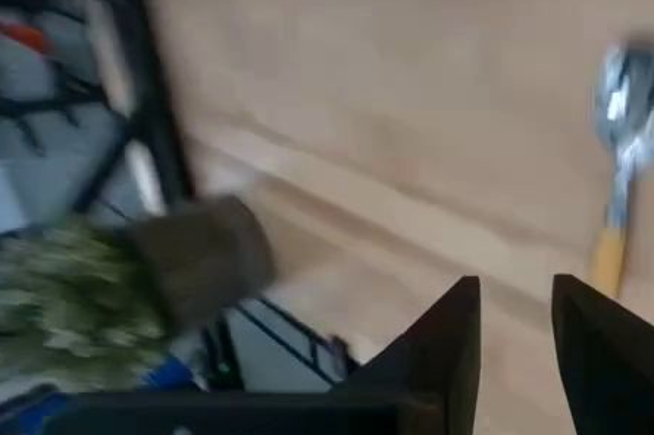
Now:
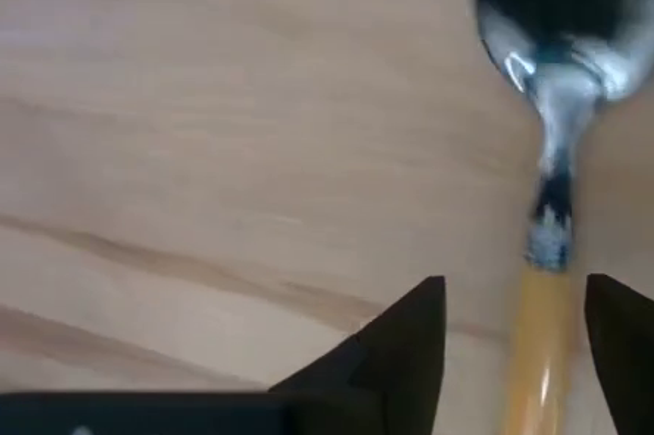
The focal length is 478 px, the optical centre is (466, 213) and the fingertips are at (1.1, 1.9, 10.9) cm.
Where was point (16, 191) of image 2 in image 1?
[367, 154]
